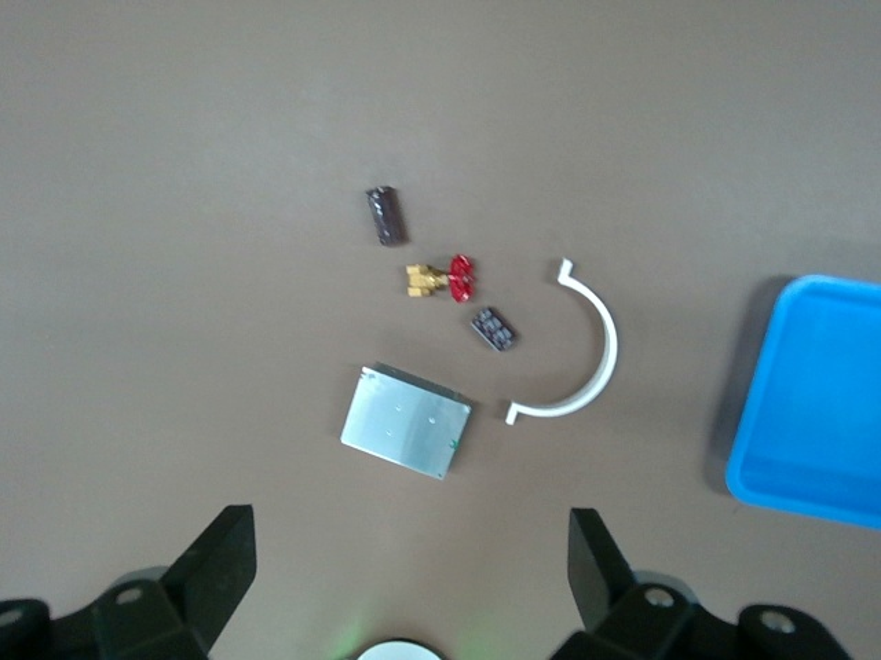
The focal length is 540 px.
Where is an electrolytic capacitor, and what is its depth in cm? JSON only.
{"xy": [387, 215], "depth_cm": 58.7}
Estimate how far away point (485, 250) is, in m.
0.606
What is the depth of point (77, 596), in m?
0.756
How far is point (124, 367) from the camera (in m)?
0.679
